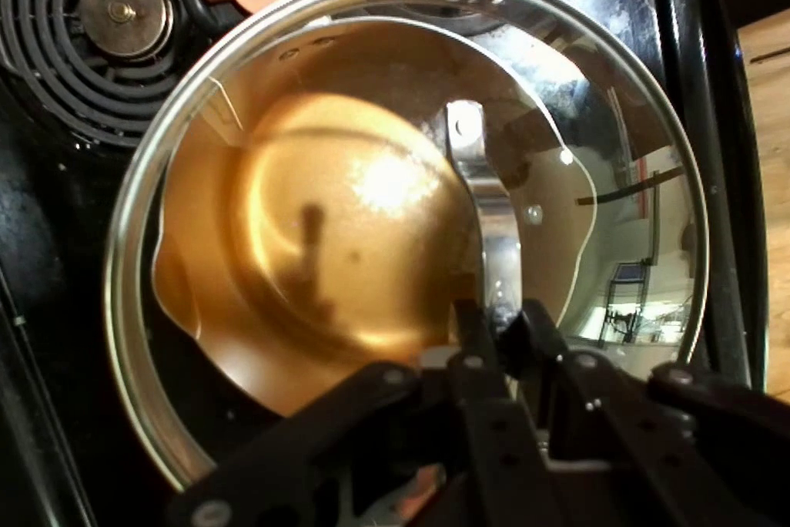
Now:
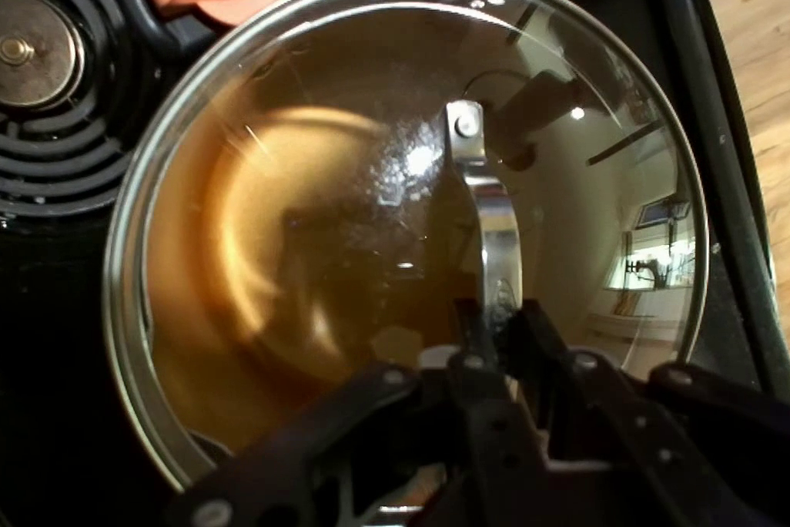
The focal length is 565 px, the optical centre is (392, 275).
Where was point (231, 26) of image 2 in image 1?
[250, 14]
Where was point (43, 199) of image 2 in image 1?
[122, 132]
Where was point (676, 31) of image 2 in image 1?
[685, 82]
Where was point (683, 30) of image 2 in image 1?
[692, 82]
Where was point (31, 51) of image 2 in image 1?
[133, 13]
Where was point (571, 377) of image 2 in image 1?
on the gripper
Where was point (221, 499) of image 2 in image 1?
on the gripper
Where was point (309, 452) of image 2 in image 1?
on the gripper
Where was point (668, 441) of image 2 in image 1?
on the gripper
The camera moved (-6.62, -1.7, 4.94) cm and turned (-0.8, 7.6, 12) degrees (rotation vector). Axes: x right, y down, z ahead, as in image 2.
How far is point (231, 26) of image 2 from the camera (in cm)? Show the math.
Same point in image 1: (250, 14)
Lens distortion: small
With the camera's turn undone = (250, 14) rotated by (0.8, -7.6, -12) degrees = (110, 36)
Disparity in x = 110 - 231 = -121 px
Pixels from centre = 110 - 392 = -282 px
Depth = (focal length * move right - pixels from centre * move ahead) / disparity = (565 * (-6.62) - (-282) * 4.94) / (-121) = (-3740.3 - (-1393.08)) / (-121) = -2347.22 / (-121) = 19.4 cm
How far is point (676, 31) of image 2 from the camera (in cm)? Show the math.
Same point in image 1: (685, 82)
Lens distortion: small
With the camera's turn undone = (685, 82) rotated by (0.8, -7.6, -12) degrees = (553, 37)
Disparity in x = 553 - 676 = -123 px
Pixels from centre = 553 - 392 = 161 px
Depth = (focal length * move right - pixels from centre * move ahead) / disparity = (565 * (-6.62) - 161 * 4.94) / (-123) = (-3740.3 - 795.34) / (-123) = -4535.64 / (-123) = 36.9 cm
